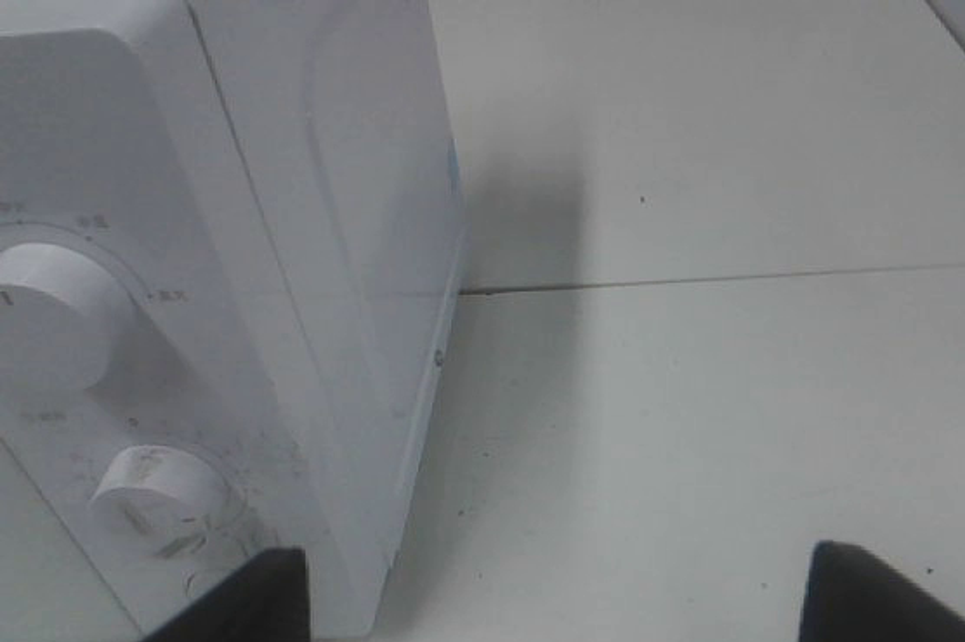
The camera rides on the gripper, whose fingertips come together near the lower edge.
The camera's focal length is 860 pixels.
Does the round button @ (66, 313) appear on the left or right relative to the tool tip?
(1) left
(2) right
1
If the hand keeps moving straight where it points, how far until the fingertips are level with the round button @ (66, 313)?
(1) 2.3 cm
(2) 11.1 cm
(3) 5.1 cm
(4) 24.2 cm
2
